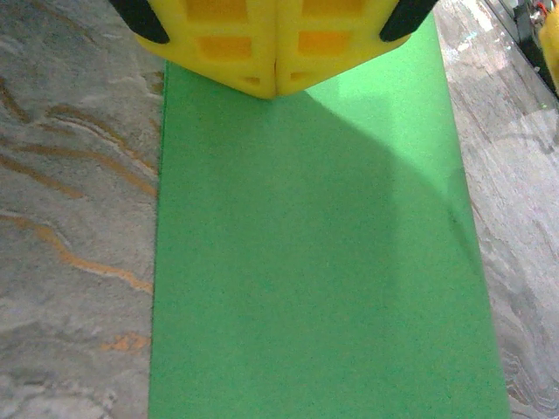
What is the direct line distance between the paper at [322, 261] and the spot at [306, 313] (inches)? Roughly 0.6 in.
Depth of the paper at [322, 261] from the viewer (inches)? Roughly 3.5 in.
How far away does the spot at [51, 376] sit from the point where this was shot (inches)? Roughly 2.0 in.
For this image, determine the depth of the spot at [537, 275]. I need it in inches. Roughly 7.5 in.
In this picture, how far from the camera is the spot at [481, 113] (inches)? Roughly 7.7 in.
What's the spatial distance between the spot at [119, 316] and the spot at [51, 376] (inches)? Roughly 0.5 in.
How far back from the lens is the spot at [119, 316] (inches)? Roughly 2.3 in.
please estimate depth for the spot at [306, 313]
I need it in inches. Roughly 3.2 in.
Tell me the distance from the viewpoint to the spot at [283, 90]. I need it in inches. Roughly 3.4 in.
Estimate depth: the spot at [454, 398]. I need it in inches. Roughly 4.6 in.
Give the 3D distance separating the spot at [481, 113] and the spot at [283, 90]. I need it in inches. Roughly 6.4 in.
